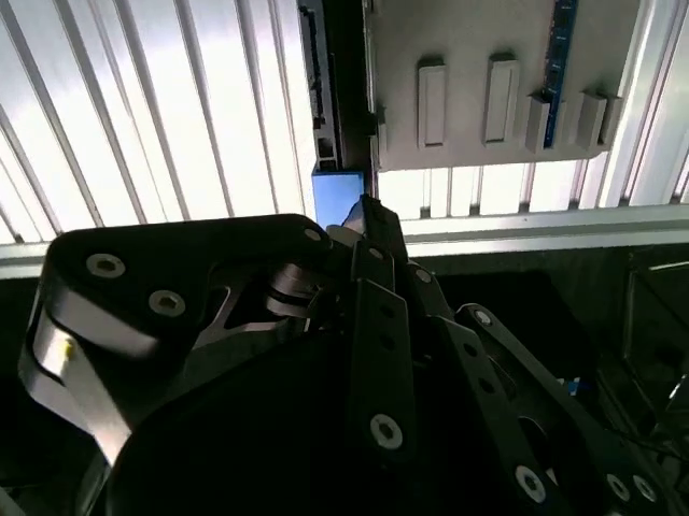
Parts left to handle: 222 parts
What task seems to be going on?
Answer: The gripper seems to be grasping or handling a small blue part next to a grey panel.
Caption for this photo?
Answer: A black robotic gripper reaches toward a blue item beside a grey panel and ribbed metal surface.
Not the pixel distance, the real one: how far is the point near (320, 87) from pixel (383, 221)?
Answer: Approximately 5.5 cm.
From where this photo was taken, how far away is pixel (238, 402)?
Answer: Roughly 6.7 cm from the viewpoint.
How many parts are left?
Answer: 222 parts
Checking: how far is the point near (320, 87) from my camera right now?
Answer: Approximately 15.5 cm.
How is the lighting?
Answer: Bright, overexposed background with a dark foreground.
